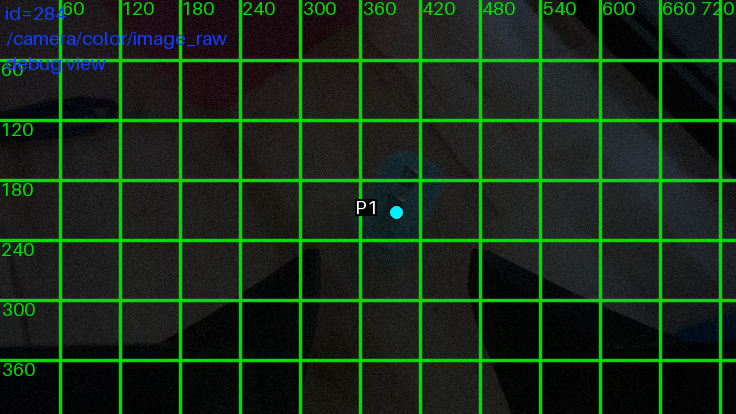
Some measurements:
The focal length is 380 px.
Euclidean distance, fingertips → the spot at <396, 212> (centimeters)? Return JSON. {"estimate_cm": 4.4}
